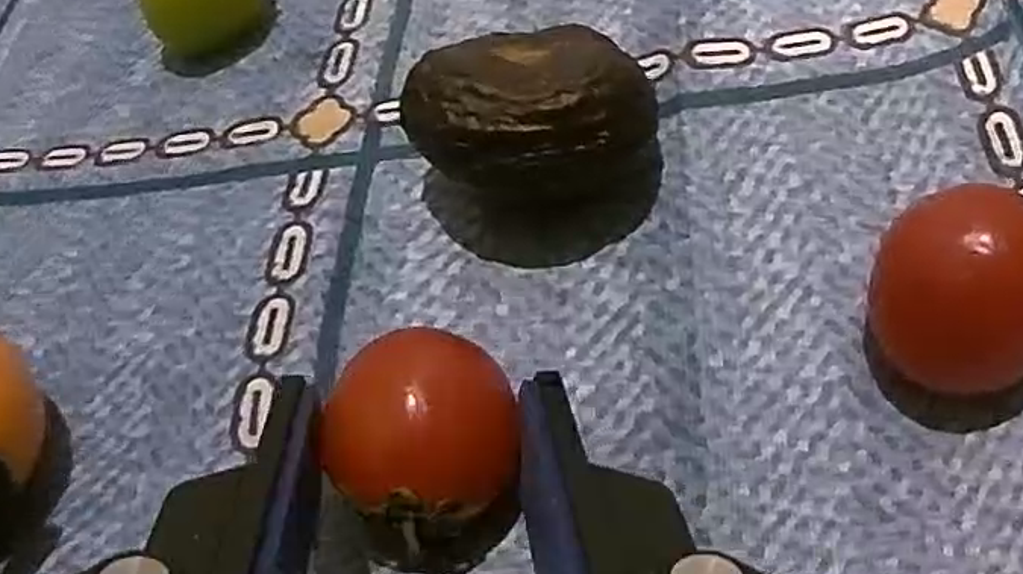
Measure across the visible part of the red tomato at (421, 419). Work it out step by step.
Real span ≈ 2.4 cm
Endpoints: (413, 515), (430, 328)
Span in pixels = √((430 − 413)² + (515 − 328)²) = 188 px
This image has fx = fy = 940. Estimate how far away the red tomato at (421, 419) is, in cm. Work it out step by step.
Distance = focal length × real span ÷ span in pixels = 940 × 2.4 ÷ 188 = 12.0 cm
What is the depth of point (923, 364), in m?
0.11
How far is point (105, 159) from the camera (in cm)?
19.7
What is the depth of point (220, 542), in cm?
8.6
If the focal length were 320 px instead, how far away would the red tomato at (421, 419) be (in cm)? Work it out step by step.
Distance = focal length × real span ÷ span in pixels = 320 × 2.4 ÷ 188 = 4.1 cm
